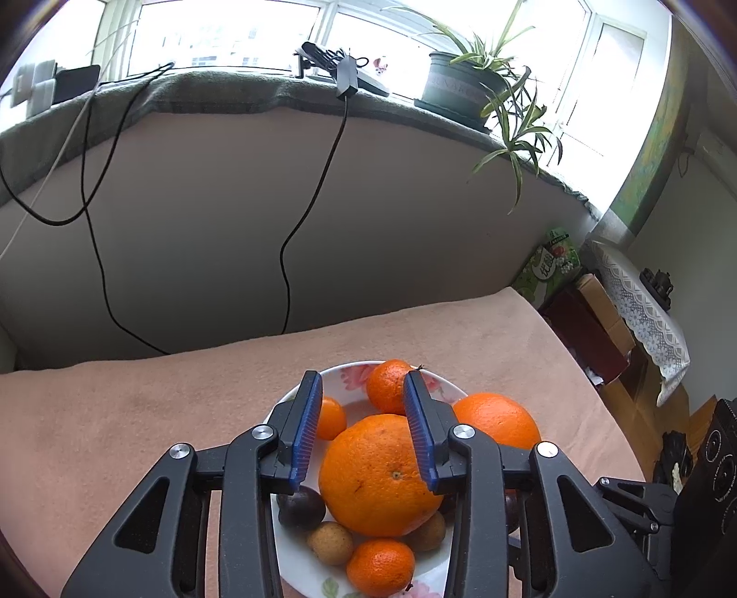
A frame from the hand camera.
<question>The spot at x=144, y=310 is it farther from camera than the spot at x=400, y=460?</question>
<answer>Yes</answer>
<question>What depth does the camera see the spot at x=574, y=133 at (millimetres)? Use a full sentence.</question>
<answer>The distance from the camera to the spot at x=574, y=133 is 1244 millimetres.</answer>
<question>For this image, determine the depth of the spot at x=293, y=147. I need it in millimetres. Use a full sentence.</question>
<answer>The depth of the spot at x=293, y=147 is 249 millimetres.</answer>
